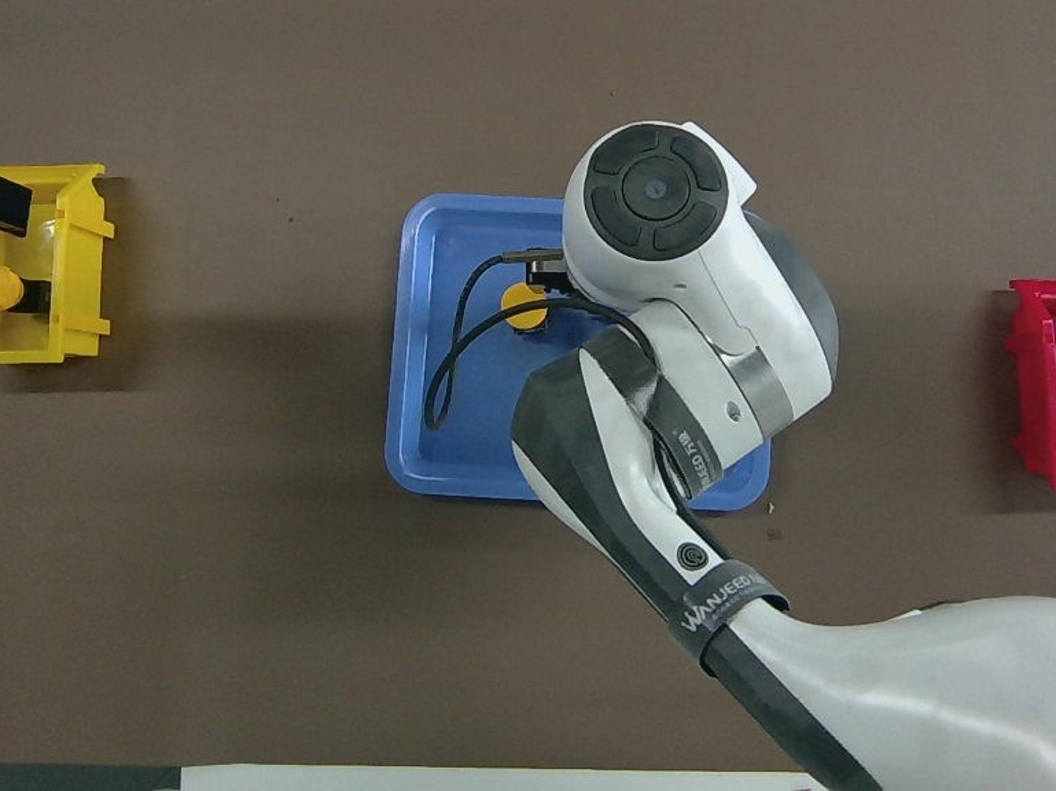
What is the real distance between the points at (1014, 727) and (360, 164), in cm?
70.9
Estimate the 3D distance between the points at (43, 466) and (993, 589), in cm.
84.9
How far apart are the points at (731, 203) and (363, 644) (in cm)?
57.5
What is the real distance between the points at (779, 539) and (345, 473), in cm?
39.2
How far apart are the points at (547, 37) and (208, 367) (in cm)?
43.2
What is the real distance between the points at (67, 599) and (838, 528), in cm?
67.7
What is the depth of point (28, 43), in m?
0.884
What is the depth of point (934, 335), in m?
0.850
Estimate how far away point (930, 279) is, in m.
0.855
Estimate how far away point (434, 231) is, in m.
0.852
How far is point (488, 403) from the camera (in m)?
0.846
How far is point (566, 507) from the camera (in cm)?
46.1
